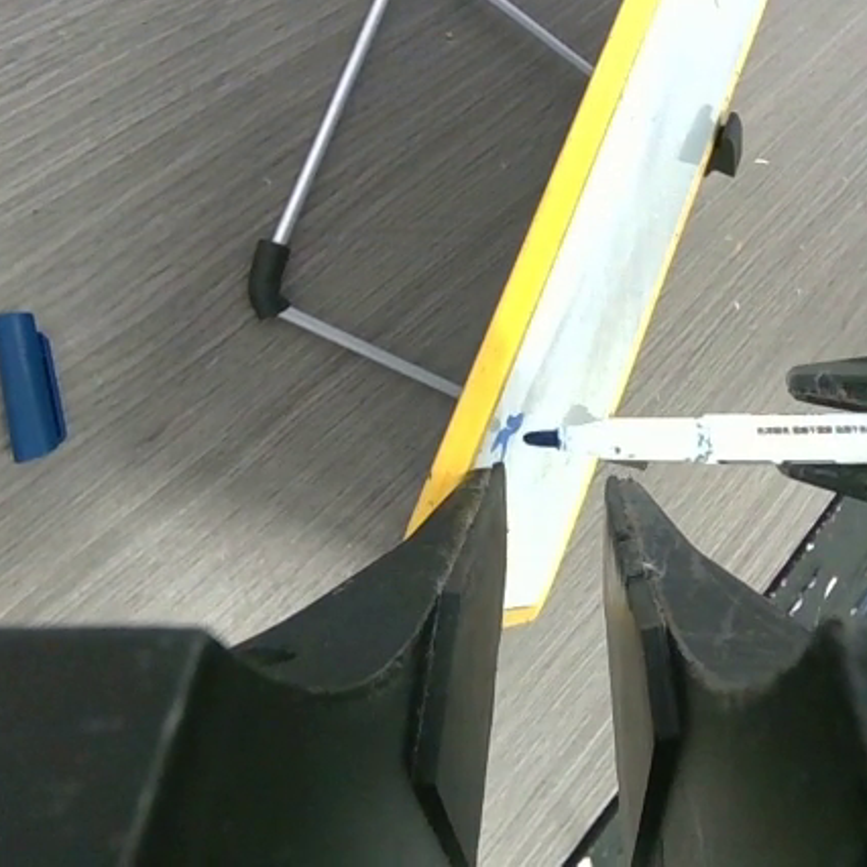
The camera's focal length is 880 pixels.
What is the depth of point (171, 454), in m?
0.278
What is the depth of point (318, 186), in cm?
30.7
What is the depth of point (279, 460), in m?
0.299
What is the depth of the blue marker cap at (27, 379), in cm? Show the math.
Actual span ≈ 4.1 cm
Edge pixels: (14, 313), (42, 454)
Span in pixels = √((42 − 14)² + (454 − 313)²) = 144 px
Distance from the camera = focal length × actual span ÷ span in pixels = 880 × 4.1 ÷ 144 = 25.1 cm
